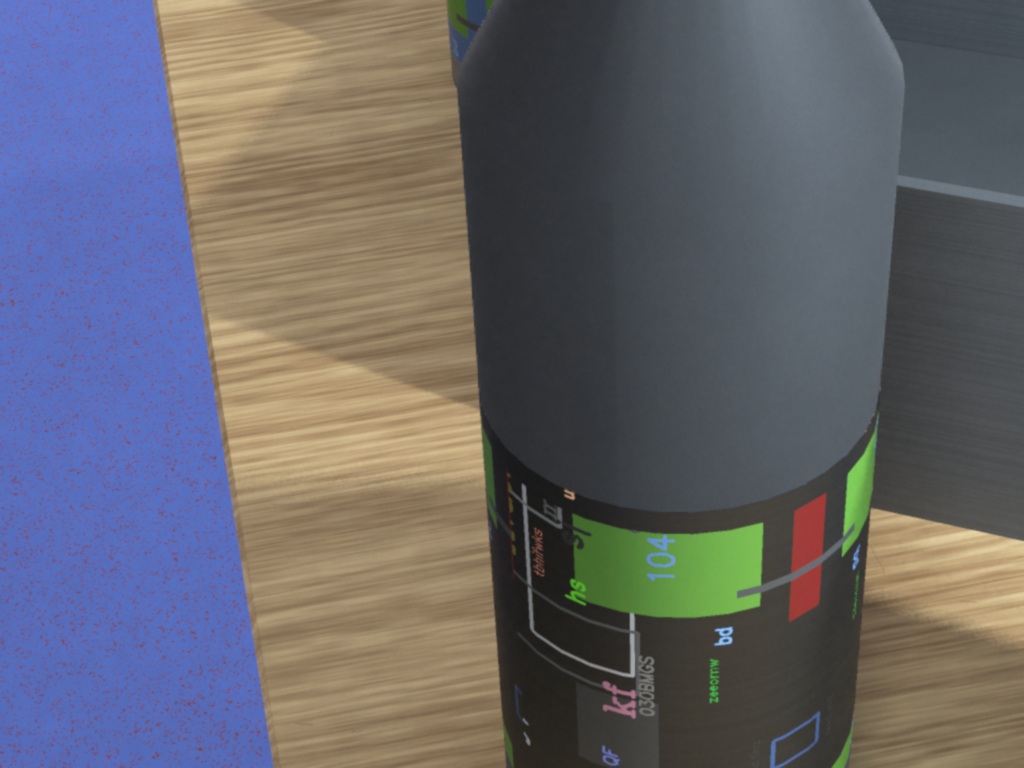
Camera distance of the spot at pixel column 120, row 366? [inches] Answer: 74.8 inches.
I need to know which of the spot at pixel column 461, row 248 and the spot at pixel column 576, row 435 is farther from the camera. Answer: The spot at pixel column 461, row 248.
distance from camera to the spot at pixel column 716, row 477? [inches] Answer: 17.9 inches.
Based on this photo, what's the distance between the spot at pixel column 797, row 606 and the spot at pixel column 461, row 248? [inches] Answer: 12.8 inches.
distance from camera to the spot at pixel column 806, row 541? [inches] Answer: 18.8 inches.
